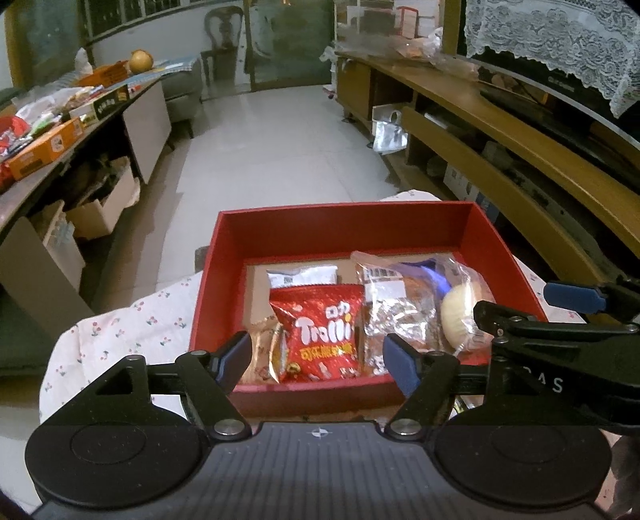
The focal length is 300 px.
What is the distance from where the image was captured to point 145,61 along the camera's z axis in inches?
44.74

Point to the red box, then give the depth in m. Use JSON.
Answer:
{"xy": [344, 226], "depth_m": 0.315}

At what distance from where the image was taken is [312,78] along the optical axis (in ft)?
7.101

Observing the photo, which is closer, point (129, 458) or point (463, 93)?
point (129, 458)

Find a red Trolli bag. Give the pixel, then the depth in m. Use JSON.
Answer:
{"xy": [320, 330], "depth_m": 0.239}

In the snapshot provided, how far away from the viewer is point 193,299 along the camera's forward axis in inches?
11.85

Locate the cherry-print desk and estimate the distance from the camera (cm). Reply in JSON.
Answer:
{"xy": [132, 326], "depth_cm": 26.8}

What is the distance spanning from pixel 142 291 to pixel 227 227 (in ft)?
1.751

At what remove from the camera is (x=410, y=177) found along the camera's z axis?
778 mm

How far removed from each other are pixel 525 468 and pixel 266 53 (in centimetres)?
273.5

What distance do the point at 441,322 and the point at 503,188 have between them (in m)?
0.330

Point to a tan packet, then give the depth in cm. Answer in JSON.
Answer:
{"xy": [262, 354], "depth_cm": 23.2}

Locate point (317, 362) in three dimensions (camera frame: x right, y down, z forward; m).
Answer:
(-0.002, 0.070, 0.220)

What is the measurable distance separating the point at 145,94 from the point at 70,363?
104.7 cm

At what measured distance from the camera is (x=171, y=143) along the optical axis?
4.223ft

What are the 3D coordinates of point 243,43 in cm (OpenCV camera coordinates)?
(-68.1, -202.8, 204.4)

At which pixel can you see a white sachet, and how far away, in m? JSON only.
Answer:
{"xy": [302, 276], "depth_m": 0.295}

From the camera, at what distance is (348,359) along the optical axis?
228mm

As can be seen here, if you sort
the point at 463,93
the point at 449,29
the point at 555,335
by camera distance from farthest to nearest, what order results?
1. the point at 449,29
2. the point at 463,93
3. the point at 555,335

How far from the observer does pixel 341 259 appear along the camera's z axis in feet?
1.102

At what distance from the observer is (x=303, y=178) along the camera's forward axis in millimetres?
1028

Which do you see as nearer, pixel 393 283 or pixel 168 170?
pixel 393 283
